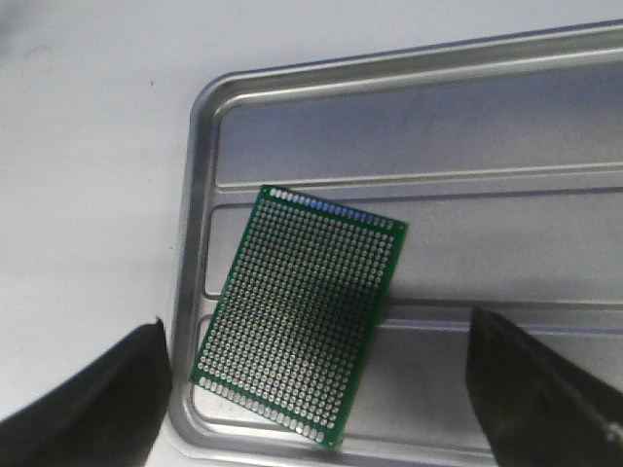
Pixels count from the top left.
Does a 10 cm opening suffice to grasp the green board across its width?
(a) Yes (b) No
a
